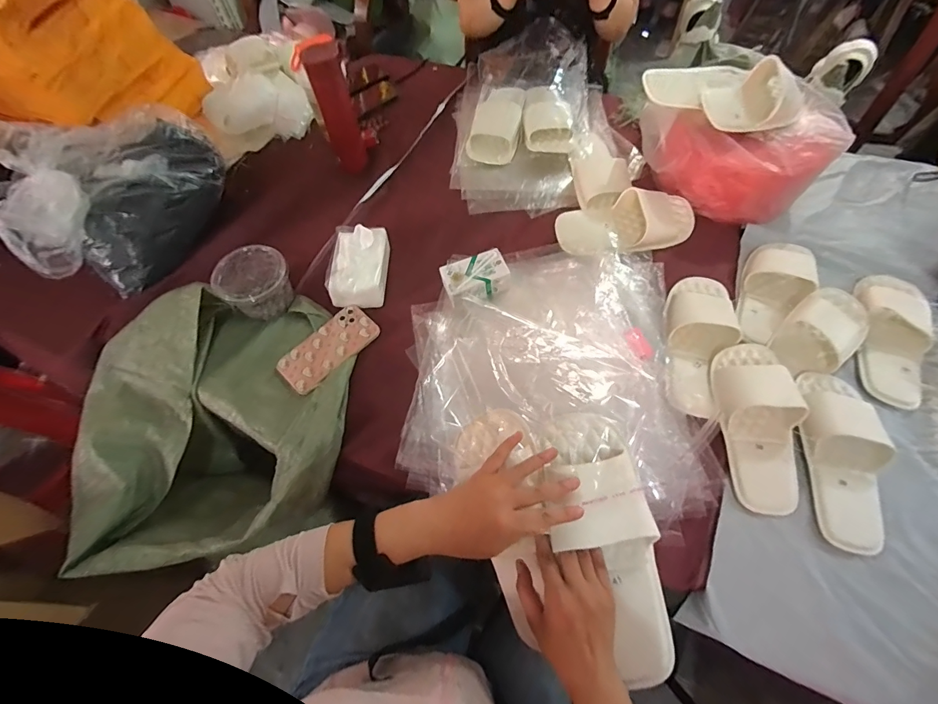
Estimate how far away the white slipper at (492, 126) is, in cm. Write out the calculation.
Edges: (505, 87), (487, 164)
Real size parallel to the image plane ≈ 17.6 cm
Size in pixels = sqrt((505 - 487)^2 + (164 - 87)^2) = 79 px
Focal length ≈ 400 px
Depth = focal length * real size / size in pixels = 400 * 17.6 / 79 = 89.1 cm
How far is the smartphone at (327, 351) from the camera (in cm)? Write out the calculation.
Edges: (286, 383), (369, 317)
Real size parallel to the image plane ≈ 17.5 cm
Size in pixels = sqrt((369 - 286)^2 + (383 - 317)^2) = 106 px
Depth = focal length * real size / size in pixels = 400 * 17.5 / 106 = 66.0 cm
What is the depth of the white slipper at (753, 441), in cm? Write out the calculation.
Edges: (746, 344), (785, 515)
Real size parallel to the image plane ≈ 24.3 cm
Size in pixels = sqrt((785 - 746)^2 + (515 - 344)^2) = 175 px
Depth = focal length * real size / size in pixels = 400 * 24.3 / 175 = 55.5 cm
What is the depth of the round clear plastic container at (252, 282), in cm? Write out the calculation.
Edges: (209, 285), (292, 285)
Real size parallel to the image plane ≈ 14.0 cm
Size in pixels = 292 - 209 = 83 px
Depth = focal length * real size / size in pixels = 400 * 14.0 / 83 = 67.5 cm
